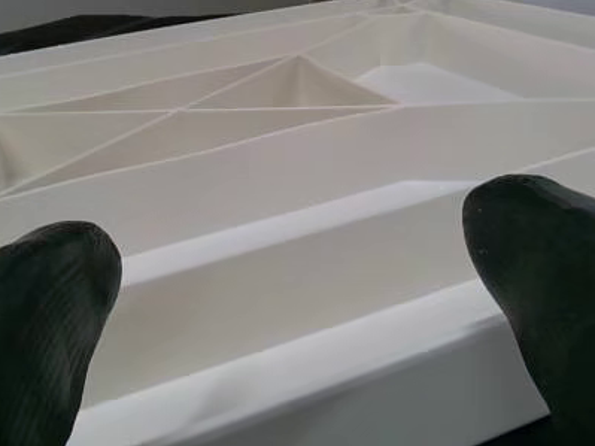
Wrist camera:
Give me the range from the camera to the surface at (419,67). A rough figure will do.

37 cm

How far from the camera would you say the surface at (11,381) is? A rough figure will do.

6 cm

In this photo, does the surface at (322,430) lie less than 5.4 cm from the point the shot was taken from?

no

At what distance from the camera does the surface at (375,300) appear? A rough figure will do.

15 cm

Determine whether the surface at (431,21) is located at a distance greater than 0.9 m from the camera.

no

